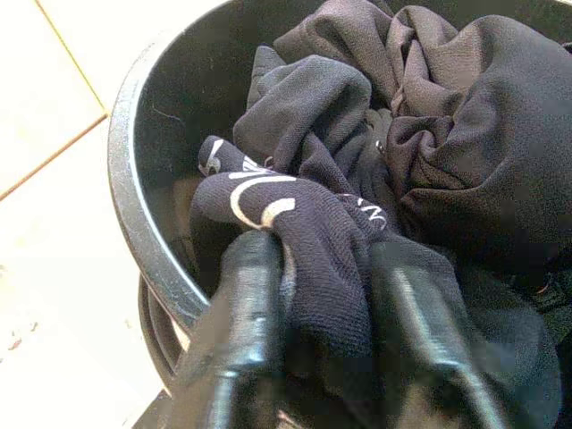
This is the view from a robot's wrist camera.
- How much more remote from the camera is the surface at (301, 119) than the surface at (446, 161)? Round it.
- 3cm
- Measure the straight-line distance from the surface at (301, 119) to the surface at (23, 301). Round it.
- 81cm
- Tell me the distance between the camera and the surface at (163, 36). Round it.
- 17cm
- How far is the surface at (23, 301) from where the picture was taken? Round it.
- 73cm
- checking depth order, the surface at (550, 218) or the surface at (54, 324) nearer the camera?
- the surface at (550, 218)
